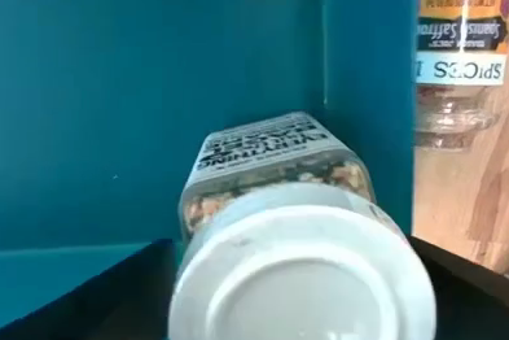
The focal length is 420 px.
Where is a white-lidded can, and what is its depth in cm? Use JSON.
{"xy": [303, 304], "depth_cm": 6.9}
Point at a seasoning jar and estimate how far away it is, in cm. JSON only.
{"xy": [284, 149], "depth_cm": 11.1}
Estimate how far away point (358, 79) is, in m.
0.135
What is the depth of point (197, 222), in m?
0.098
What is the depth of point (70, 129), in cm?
16.8
